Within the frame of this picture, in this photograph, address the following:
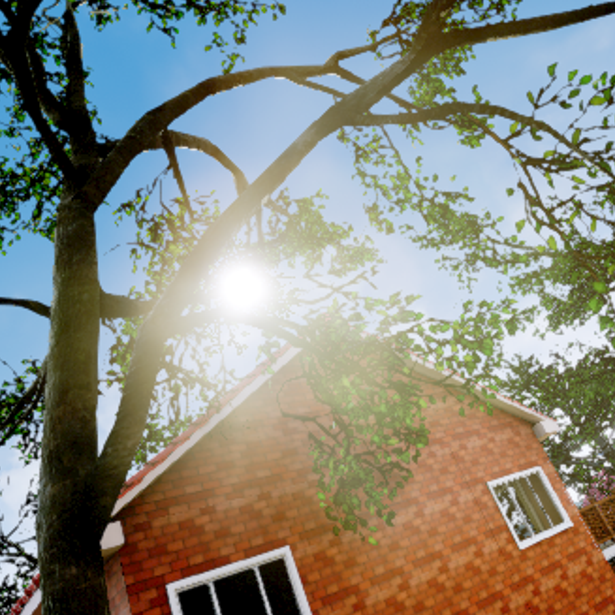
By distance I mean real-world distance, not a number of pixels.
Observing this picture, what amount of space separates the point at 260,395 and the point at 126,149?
4888 millimetres

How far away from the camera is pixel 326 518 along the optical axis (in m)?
10.2

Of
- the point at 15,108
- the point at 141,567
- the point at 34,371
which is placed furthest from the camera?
the point at 34,371

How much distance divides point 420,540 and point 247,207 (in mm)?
7416

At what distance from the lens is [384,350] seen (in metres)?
9.03

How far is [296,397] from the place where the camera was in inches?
448

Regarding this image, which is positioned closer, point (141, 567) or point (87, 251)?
point (87, 251)

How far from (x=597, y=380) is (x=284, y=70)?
14066 millimetres

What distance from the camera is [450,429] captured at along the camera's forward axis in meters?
13.0

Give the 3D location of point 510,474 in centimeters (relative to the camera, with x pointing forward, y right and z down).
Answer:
(1301, 445, 364)

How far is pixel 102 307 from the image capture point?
23.0ft

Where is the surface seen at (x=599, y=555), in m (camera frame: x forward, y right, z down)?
(12.93, 6.36, 5.39)

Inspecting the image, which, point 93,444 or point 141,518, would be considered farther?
point 141,518

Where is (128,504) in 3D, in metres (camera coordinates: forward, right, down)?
(8.76, -2.50, 2.78)

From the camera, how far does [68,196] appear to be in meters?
7.68

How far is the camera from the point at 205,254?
249 inches

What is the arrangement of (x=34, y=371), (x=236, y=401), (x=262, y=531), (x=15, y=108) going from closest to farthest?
(x=262, y=531) → (x=236, y=401) → (x=15, y=108) → (x=34, y=371)

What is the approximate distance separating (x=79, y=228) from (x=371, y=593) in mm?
7120

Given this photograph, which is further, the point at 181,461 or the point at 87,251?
the point at 181,461

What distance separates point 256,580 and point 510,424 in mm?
7607

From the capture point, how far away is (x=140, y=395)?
6.20m

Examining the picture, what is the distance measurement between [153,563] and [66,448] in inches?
129

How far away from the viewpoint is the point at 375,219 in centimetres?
1293
